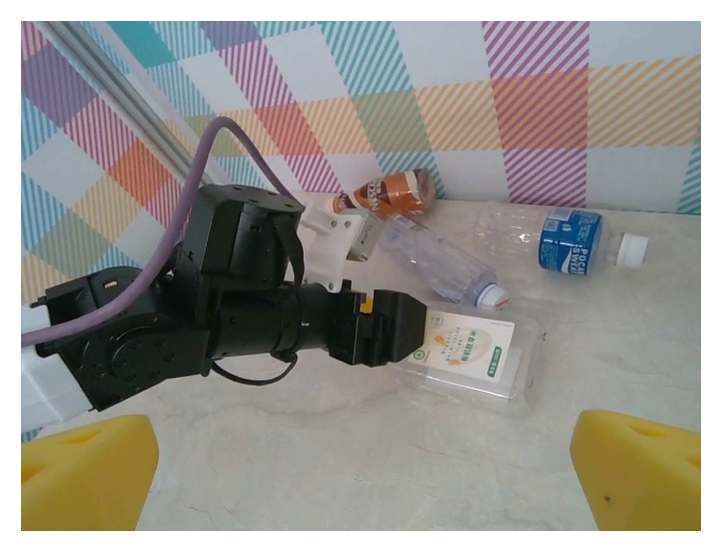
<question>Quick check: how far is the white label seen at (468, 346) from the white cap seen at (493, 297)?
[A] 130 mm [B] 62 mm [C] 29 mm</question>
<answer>B</answer>
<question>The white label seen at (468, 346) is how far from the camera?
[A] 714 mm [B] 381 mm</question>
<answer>B</answer>
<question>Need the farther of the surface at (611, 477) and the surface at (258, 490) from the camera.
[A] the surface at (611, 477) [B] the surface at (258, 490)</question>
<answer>B</answer>
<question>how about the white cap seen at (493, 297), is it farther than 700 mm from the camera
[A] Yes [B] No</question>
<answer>B</answer>
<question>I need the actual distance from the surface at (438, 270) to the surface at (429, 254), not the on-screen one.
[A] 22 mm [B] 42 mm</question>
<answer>A</answer>
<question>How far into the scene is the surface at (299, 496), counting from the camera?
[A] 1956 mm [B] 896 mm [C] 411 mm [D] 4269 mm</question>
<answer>C</answer>
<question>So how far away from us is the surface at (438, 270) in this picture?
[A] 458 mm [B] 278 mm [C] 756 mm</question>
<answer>A</answer>
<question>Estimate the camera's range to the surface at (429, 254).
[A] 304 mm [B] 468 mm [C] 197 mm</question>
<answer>B</answer>
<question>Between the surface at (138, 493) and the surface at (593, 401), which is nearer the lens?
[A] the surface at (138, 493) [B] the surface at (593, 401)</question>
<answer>A</answer>
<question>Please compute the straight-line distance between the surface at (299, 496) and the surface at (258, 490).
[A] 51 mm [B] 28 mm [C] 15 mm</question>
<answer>A</answer>
